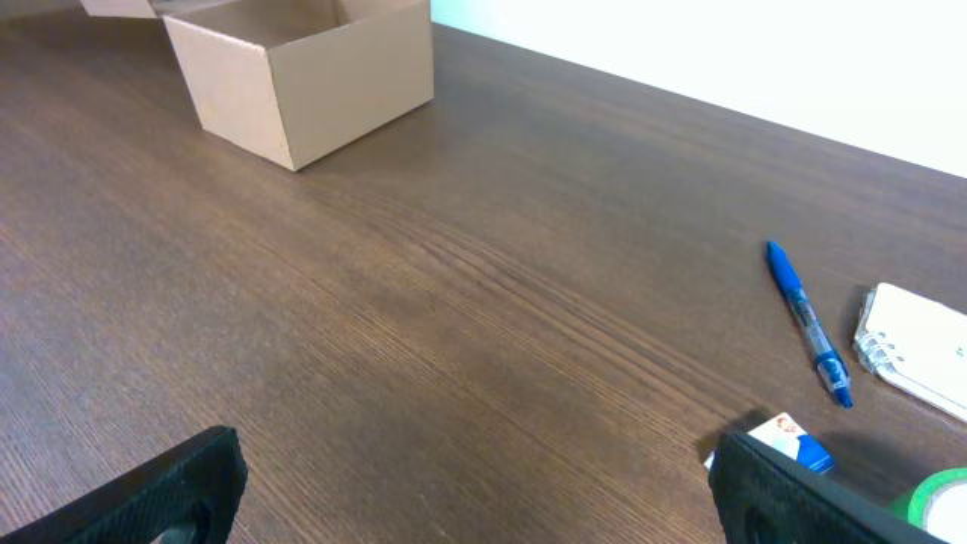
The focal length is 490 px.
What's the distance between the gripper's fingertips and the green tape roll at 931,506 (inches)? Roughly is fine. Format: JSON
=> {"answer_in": 8}
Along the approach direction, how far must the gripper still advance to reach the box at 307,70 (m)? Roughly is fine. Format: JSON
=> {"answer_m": 0.35}
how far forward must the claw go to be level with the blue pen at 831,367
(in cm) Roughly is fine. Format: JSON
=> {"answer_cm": 16}
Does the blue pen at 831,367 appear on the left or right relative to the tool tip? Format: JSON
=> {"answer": "right"}
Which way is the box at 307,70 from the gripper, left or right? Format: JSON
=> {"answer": "left"}
